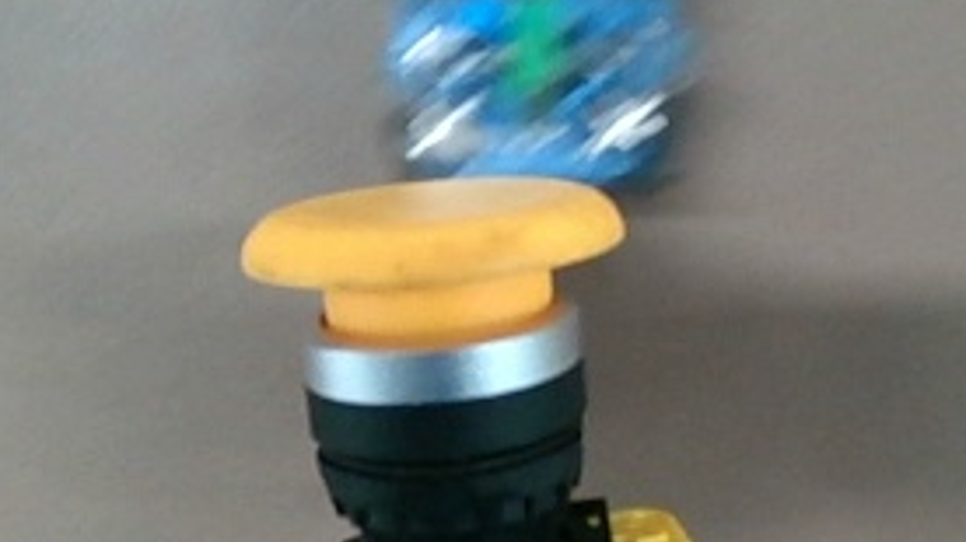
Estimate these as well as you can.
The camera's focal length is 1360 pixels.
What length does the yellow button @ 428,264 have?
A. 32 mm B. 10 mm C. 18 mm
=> A
